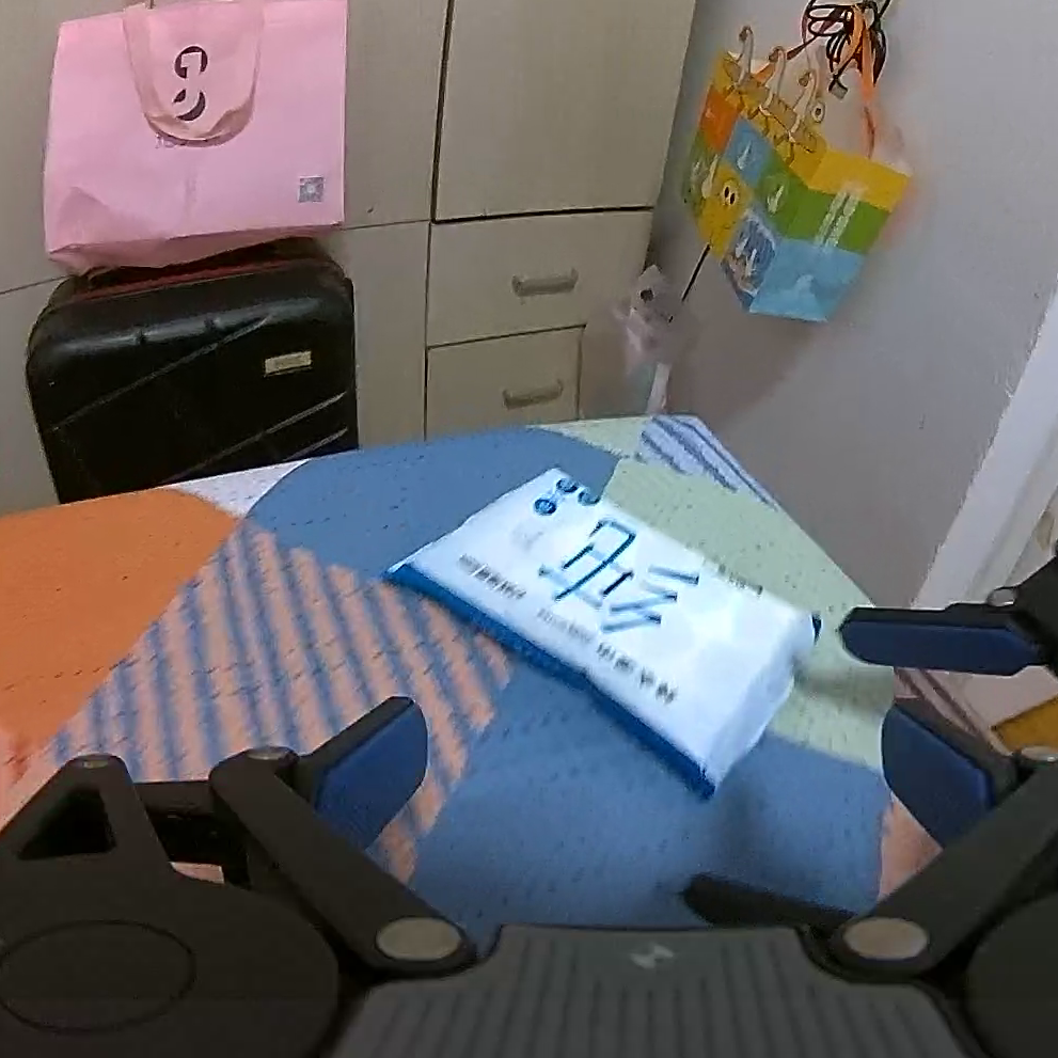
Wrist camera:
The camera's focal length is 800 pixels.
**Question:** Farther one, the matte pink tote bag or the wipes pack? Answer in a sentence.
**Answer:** The matte pink tote bag sits farther back.

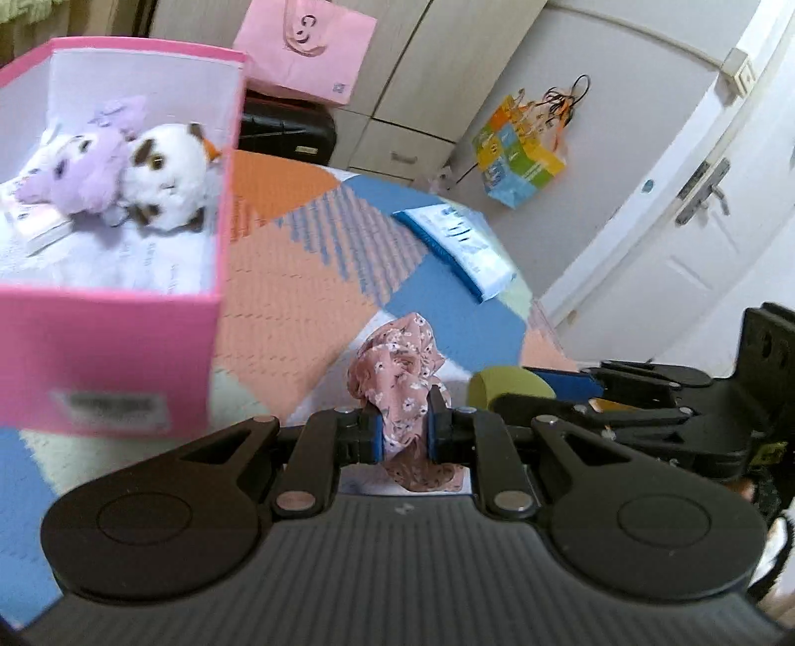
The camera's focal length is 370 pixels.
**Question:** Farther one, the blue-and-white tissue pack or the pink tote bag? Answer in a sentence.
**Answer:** The pink tote bag sits farther back.

